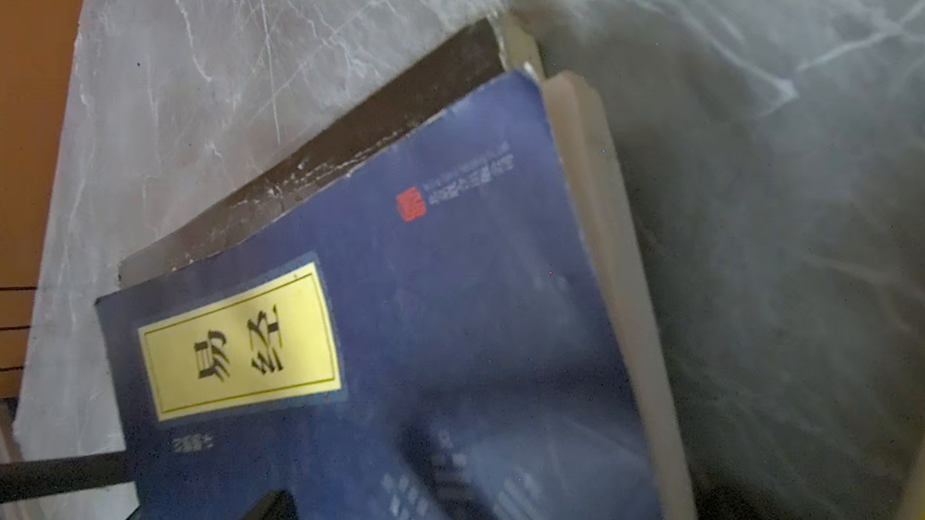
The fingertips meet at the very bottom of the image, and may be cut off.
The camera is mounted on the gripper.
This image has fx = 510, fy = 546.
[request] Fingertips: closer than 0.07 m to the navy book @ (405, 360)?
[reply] yes
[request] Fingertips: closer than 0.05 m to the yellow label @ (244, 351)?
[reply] no
